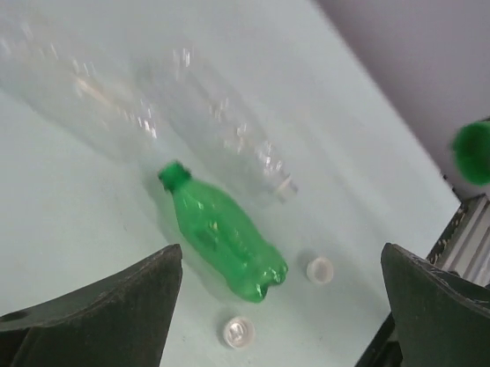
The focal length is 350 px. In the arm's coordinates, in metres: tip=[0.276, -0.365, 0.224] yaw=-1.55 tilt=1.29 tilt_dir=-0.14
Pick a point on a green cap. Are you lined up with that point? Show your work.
Green cap: pixel (477, 141)
Where the gripper would land if lowered straight down: (170, 304)
Error right in the image ≈ 0.075 m
Error up in the image ≈ 0.052 m
Image right, in the arm's axes = (cos(yaw), sin(yaw)) = (cos(-1.55), sin(-1.55)) = (0.021, -1.000)
Image up, in the arm's axes = (-sin(yaw), cos(yaw)) = (1.000, 0.021)
Move = error right * image right + error up * image up = 0.075 * (0.021, -1.000) + 0.052 * (1.000, 0.021) = (0.054, -0.074) m
New position = tip + move = (0.276, -0.365) + (0.054, -0.074) = (0.330, -0.439) m
Length of the move = sqrt(0.054^2 + (-0.074)^2) = 0.092 m
Lined up (within 0.02 m)? 0.092 >= 0.02, so no
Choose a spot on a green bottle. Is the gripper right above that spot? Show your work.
Green bottle: pixel (214, 223)
Where the gripper would land if lowered straight down: (170, 304)
Error right in the image ≈ 0.026 m
Error up in the image ≈ 0.073 m
Image right, in the arm's axes = (cos(yaw), sin(yaw)) = (cos(-1.55), sin(-1.55)) = (0.021, -1.000)
Image up, in the arm's axes = (-sin(yaw), cos(yaw)) = (1.000, 0.021)
Move = error right * image right + error up * image up = 0.026 * (0.021, -1.000) + 0.073 * (1.000, 0.021) = (0.074, -0.024) m
New position = tip + move = (0.276, -0.365) + (0.074, -0.024) = (0.350, -0.389) m
Length of the move = sqrt(0.074^2 + (-0.024)^2) = 0.078 m
Lined up (within 0.02 m)? 0.078 >= 0.02, so no
